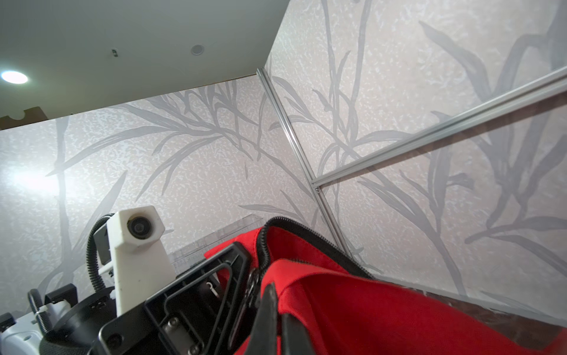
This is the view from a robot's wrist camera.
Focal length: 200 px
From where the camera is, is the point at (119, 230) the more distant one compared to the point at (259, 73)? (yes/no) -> No
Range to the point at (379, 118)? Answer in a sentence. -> The camera's distance to the point at (379, 118) comes out to 55.0 cm.
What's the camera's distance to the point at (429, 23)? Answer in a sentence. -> Measured from the camera, the point at (429, 23) is 39.5 cm away.
